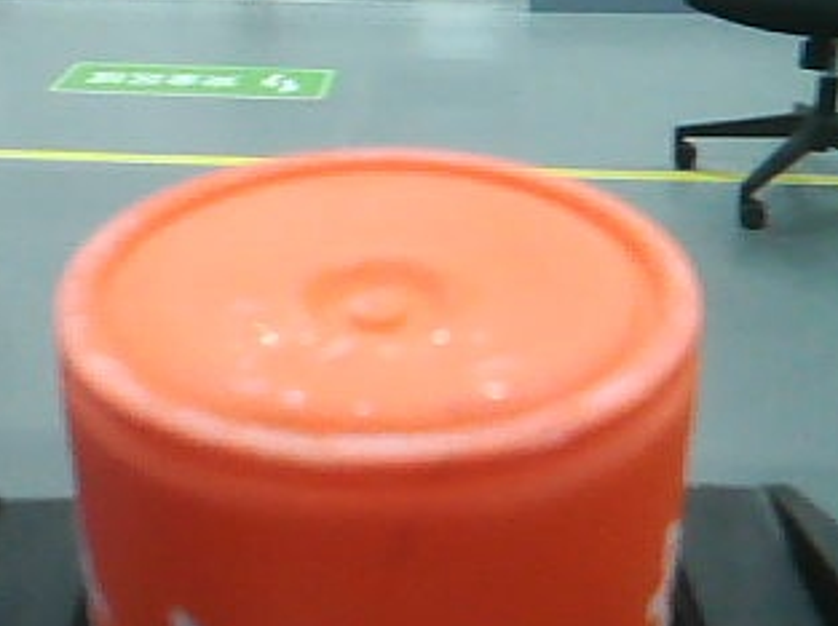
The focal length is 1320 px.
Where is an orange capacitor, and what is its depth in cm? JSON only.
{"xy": [376, 421], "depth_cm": 7.4}
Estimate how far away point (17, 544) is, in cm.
9.7
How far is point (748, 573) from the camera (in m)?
0.093
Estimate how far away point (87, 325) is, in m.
0.083
